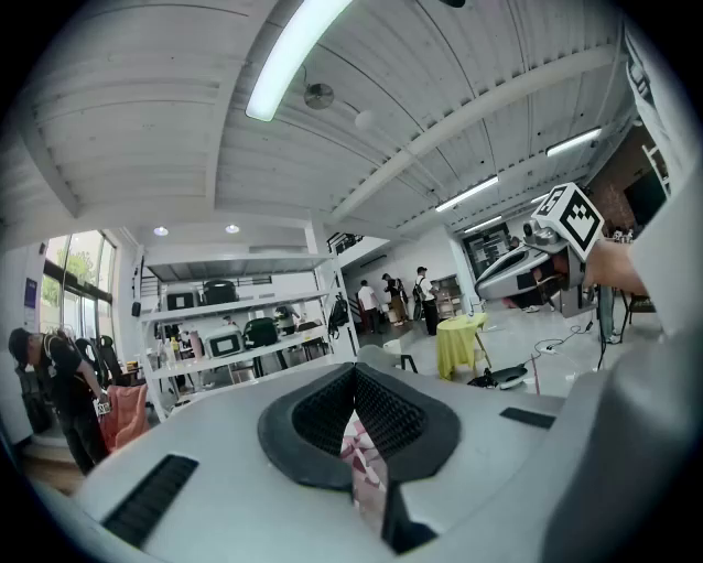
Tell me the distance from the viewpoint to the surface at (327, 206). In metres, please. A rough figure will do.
About 2.64 metres
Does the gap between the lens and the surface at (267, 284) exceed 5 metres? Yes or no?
Yes
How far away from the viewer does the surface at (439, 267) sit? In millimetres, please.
About 4458 millimetres
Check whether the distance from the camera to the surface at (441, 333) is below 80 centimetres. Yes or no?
No
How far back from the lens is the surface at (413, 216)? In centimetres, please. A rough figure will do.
About 374 centimetres
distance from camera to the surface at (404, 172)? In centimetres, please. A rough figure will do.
About 214 centimetres
